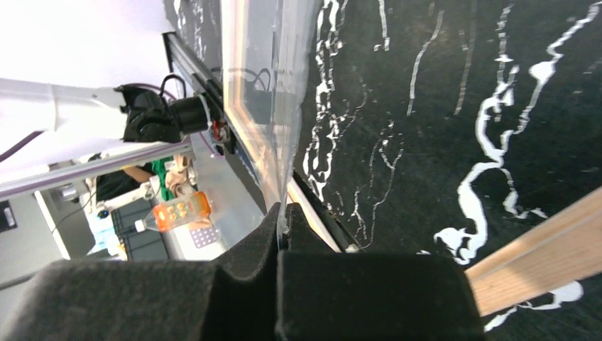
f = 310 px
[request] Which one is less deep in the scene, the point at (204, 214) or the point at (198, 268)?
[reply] point at (198, 268)
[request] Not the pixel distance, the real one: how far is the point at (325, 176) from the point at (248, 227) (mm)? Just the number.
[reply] 344
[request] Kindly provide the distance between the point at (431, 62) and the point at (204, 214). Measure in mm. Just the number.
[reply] 835
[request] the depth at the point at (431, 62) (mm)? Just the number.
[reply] 153
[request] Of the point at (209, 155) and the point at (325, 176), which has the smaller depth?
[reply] point at (325, 176)
